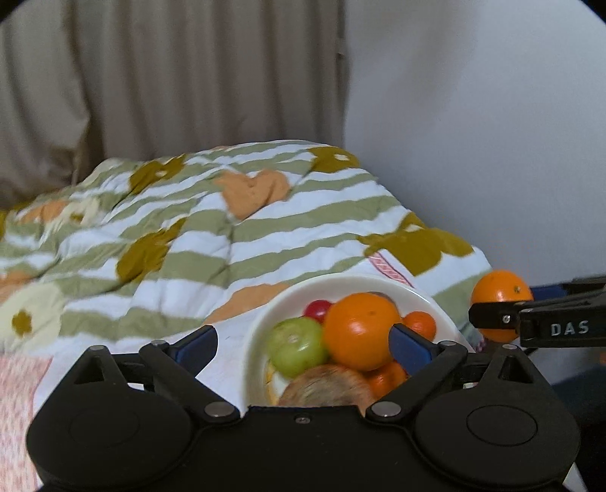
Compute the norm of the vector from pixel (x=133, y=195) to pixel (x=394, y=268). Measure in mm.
860 millimeters
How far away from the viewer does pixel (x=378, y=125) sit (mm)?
976 millimeters
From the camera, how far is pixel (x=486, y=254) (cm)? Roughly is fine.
70 centimeters
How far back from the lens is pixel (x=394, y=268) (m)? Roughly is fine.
0.34 meters
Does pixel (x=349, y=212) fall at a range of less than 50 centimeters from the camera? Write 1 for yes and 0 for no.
0
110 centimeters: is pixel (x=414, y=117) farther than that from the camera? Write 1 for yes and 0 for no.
0
